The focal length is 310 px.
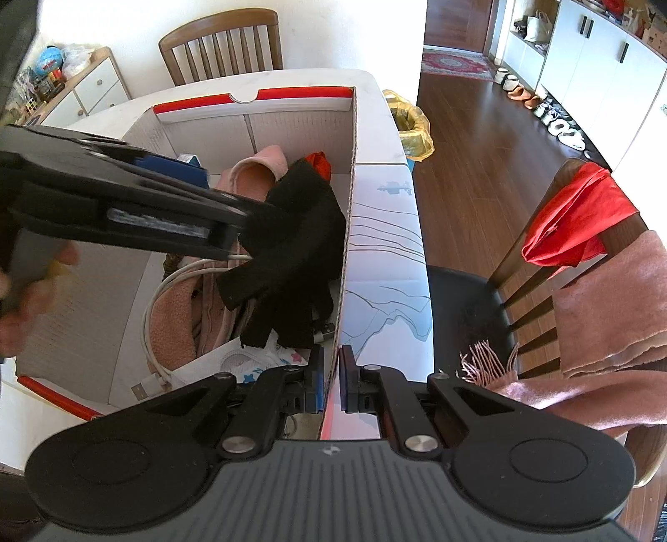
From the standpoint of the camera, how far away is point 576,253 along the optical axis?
345 mm

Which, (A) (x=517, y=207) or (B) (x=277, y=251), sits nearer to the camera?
(B) (x=277, y=251)

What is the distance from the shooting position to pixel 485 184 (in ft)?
4.137

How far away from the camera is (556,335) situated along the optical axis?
0.403 metres

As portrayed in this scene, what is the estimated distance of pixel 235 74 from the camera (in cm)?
95.8

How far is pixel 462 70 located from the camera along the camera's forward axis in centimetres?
187.3

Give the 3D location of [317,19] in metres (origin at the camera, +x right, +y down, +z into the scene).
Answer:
(-0.048, -0.934, 0.842)

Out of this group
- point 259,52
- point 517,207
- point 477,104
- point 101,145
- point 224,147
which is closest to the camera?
point 101,145

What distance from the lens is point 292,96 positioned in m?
0.233

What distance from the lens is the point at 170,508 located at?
1.34 inches

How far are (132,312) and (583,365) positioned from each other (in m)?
0.529

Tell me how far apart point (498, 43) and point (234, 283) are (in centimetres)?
300.7

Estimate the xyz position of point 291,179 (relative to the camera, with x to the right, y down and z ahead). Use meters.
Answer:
(-0.026, -0.065, 0.199)

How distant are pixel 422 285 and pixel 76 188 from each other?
239 mm

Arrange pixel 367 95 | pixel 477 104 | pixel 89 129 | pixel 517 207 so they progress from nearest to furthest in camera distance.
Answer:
pixel 367 95, pixel 89 129, pixel 517 207, pixel 477 104

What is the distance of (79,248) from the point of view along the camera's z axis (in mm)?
183

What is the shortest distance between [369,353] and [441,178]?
4.148 ft

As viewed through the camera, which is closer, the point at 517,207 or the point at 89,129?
the point at 89,129

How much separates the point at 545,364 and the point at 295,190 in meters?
0.493

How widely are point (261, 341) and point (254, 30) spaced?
110.3cm

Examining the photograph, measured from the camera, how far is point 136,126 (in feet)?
0.742

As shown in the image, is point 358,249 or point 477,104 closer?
point 358,249

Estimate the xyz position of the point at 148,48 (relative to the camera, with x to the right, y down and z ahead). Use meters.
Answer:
(-0.731, -0.920, 0.833)
